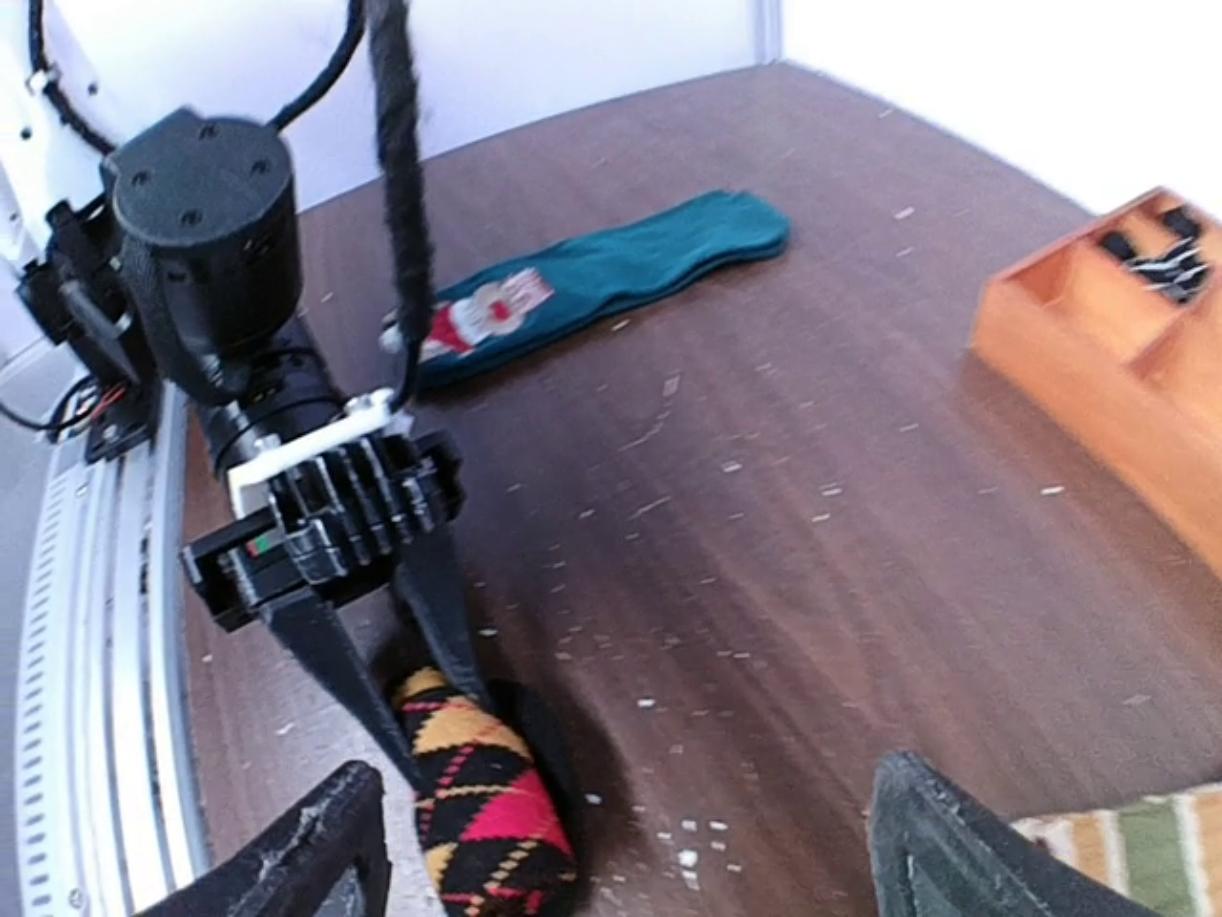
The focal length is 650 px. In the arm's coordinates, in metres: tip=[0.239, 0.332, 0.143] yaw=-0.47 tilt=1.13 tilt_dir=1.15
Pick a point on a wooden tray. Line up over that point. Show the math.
Wooden tray: pixel (1117, 362)
Where the gripper would land: (672, 869)
Offset right in the image ≈ 0.227 m
Offset up in the image ≈ 0.171 m
Image right, in the arm's axes = (cos(yaw), sin(yaw)) = (cos(-0.47), sin(-0.47)) = (0.892, -0.453)
Image up, in the arm's axes = (-sin(yaw), cos(yaw)) = (0.453, 0.892)
Move = offset right × image right + offset up × image up = 0.227 × (0.892, -0.453) + 0.171 × (0.453, 0.892) = (0.280, 0.050) m
New position = tip + move = (0.239, 0.332) + (0.280, 0.050) = (0.519, 0.382) m
Distance to move = √(0.280² + 0.050²) = 0.284 m
Lined up before moving (within 0.02 m)? 0.284 ≥ 0.02, so no
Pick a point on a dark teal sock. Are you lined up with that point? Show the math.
Dark teal sock: pixel (527, 300)
Where the gripper would land: (672, 869)
Offset right in the image ≈ -0.069 m
Offset up in the image ≈ 0.301 m
Image right, in the arm's axes = (cos(yaw), sin(yaw)) = (cos(-0.47), sin(-0.47)) = (0.892, -0.453)
Image up, in the arm's axes = (-sin(yaw), cos(yaw)) = (0.453, 0.892)
Move = offset right × image right + offset up × image up = -0.069 × (0.892, -0.453) + 0.301 × (0.453, 0.892) = (0.075, 0.300) m
New position = tip + move = (0.239, 0.332) + (0.075, 0.300) = (0.314, 0.632) m
Distance to move = √(0.075² + 0.300²) = 0.309 m
Lined up (within 0.02 m)? 0.309 ≥ 0.02, so no
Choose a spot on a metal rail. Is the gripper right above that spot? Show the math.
Metal rail: pixel (107, 803)
Where the gripper would land: (672, 869)
Offset right in the image ≈ -0.264 m
Offset up in the image ≈ -0.003 m
Image right, in the arm's axes = (cos(yaw), sin(yaw)) = (cos(-0.47), sin(-0.47)) = (0.892, -0.453)
Image up, in the arm's axes = (-sin(yaw), cos(yaw)) = (0.453, 0.892)
Move = offset right × image right + offset up × image up = -0.264 × (0.892, -0.453) + (-0.003) × (0.453, 0.892) = (-0.237, 0.117) m
New position = tip + move = (0.239, 0.332) + (-0.237, 0.117) = (0.002, 0.449) m
Distance to move = √((-0.237)² + 0.117²) = 0.264 m
Lined up (within 0.02 m)? 0.264 ≥ 0.02, so no
